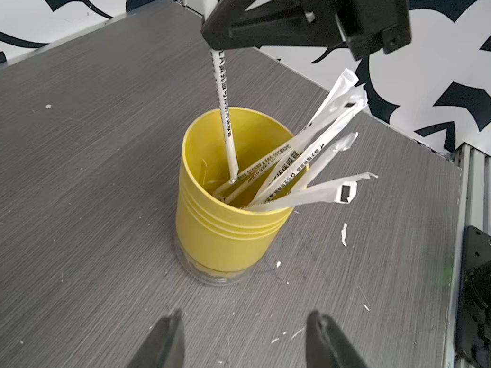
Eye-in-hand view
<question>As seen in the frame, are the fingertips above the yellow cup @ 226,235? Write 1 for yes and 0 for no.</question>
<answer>0</answer>
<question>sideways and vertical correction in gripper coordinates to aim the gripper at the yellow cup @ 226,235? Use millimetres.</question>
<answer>left: 11 mm and down: 91 mm</answer>
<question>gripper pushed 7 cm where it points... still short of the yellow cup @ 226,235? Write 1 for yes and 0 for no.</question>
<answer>1</answer>
